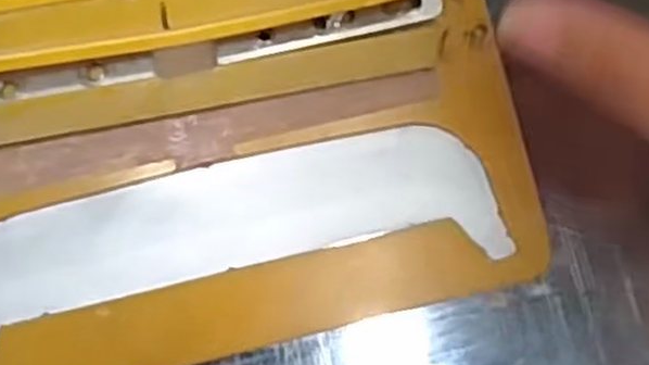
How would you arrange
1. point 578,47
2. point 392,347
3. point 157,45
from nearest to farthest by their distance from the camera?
point 578,47 < point 157,45 < point 392,347

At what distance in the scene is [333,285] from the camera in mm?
314

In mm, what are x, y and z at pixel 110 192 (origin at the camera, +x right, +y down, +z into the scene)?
(-76, 4, 304)

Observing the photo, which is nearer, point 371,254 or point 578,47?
point 578,47

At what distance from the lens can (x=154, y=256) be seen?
30.3cm

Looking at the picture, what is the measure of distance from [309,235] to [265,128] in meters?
0.042

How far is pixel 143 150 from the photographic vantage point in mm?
305

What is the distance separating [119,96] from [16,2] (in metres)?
0.046

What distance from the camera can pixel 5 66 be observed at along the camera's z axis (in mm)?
272

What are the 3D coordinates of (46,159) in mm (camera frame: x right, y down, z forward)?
(-99, -8, 301)

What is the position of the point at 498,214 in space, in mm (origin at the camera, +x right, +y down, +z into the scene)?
(62, 11, 317)

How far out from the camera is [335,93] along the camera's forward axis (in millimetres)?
317

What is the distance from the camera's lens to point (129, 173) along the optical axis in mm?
305

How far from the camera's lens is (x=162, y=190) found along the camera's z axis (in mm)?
306

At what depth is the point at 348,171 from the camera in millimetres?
316

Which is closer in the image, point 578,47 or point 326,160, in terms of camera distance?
point 578,47

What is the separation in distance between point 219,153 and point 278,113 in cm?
2.6

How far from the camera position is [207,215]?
1.004ft

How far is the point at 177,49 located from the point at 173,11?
0.54 inches

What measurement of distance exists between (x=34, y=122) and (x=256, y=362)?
113 millimetres

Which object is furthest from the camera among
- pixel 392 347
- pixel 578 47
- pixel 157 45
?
pixel 392 347

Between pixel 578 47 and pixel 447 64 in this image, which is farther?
pixel 447 64
